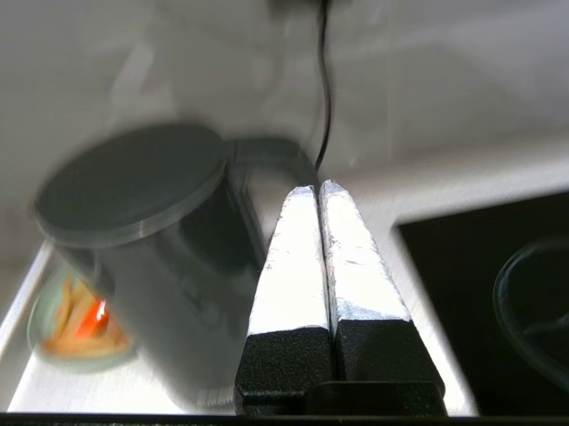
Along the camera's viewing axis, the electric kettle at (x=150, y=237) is 8.8 inches out.
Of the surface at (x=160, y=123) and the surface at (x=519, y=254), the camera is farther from the surface at (x=519, y=254).
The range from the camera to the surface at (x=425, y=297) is 16.7 inches.
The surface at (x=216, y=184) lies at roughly 9.3 inches from the camera.
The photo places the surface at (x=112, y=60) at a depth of 16.4 inches.
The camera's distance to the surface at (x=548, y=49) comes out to 18.1 inches.
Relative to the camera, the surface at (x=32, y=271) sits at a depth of 20.0 inches.
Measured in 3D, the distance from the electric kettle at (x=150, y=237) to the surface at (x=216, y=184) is 1.9 inches.
